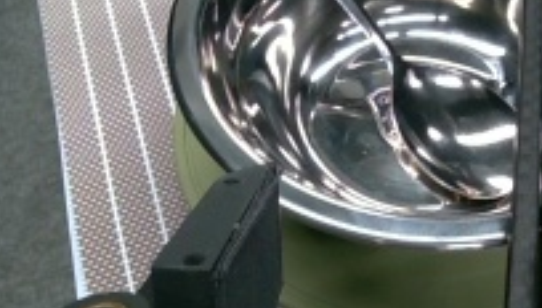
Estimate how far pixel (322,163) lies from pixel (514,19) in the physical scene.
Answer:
3.3 inches
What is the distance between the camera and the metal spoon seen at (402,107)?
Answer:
6.9 inches
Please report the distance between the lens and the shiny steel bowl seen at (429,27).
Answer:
8.0 inches
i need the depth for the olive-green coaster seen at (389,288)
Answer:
6.1 inches
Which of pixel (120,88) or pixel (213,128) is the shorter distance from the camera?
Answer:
pixel (213,128)
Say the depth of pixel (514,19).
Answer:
7.5 inches
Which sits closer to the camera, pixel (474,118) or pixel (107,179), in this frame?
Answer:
pixel (474,118)
